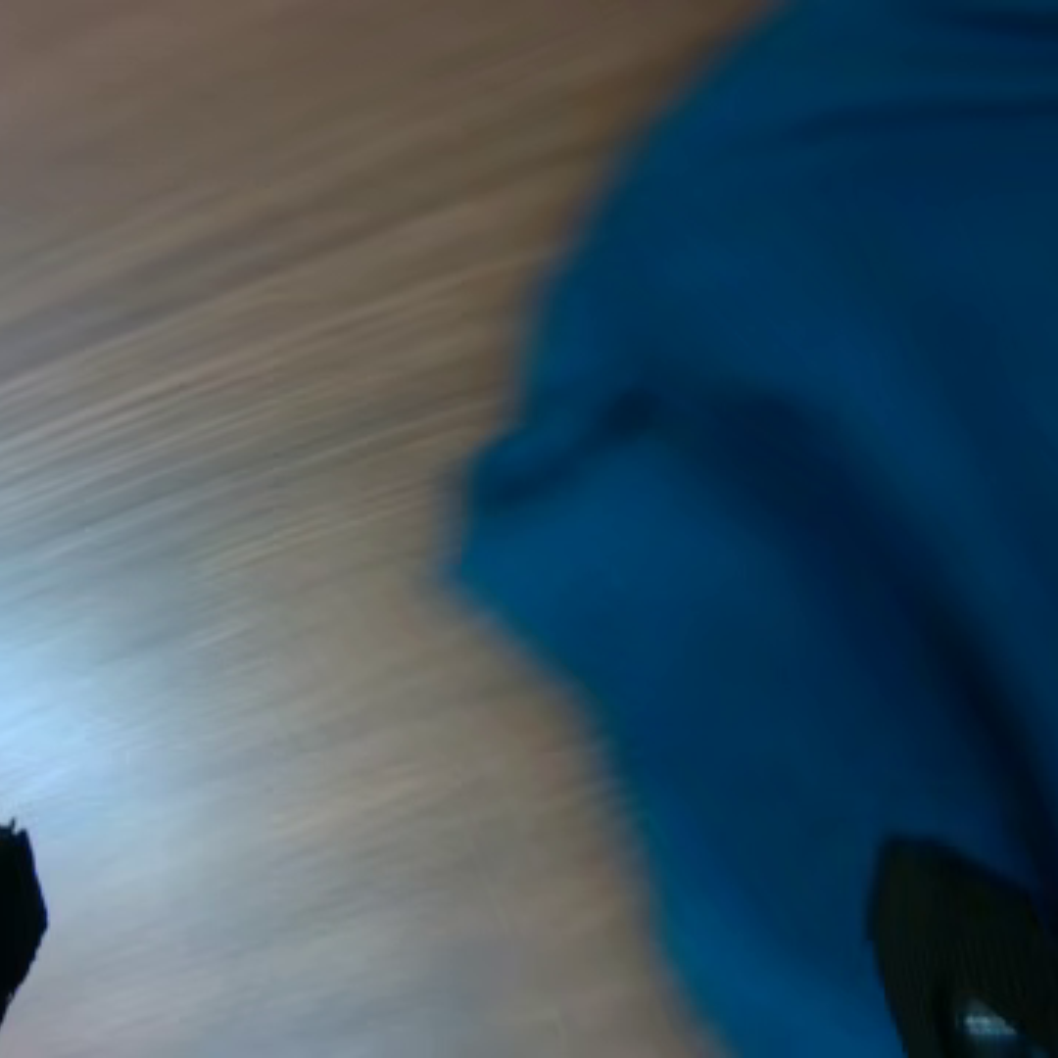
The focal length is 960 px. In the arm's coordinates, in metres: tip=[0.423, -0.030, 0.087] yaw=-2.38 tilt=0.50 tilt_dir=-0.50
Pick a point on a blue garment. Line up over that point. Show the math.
Blue garment: at (936, 530)
Spot straight below the gripper: (533, 723)
Offset right in the picture ≈ 0.074 m
Offset up in the picture ≈ 0.039 m
Picture right, in the arm's axes = (cos(yaw), sin(yaw)) = (cos(-2.38), sin(-2.38)) = (-0.724, -0.690)
Picture up, in the arm's axes = (-sin(yaw), cos(yaw)) = (0.690, -0.724)
Move = offset right · picture right + offset up · picture up = 0.074 · (-0.724, -0.690) + 0.039 · (0.690, -0.724) = (-0.027, -0.079) m
Goal = tip + move = (0.423, -0.030) + (-0.027, -0.079) = (0.396, -0.109) m
Distance to move = √((-0.027)² + (-0.079)²) = 0.083 m
Already lined up (within 0.02 m)? 0.083 ≥ 0.02, so no
